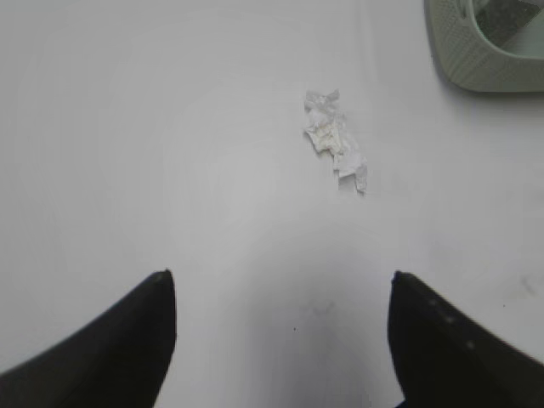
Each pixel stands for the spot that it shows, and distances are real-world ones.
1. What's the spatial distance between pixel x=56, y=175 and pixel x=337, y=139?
24.7 cm
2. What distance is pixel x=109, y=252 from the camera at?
About 35.8 cm.
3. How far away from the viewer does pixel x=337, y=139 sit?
34.8 cm or so.
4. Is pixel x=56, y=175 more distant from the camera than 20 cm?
Yes
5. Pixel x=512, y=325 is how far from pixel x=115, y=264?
About 33.5 cm, straight-line.
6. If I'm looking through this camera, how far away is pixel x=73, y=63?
Close to 38.8 cm.
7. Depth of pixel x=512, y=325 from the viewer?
Roughly 34.6 cm from the viewpoint.
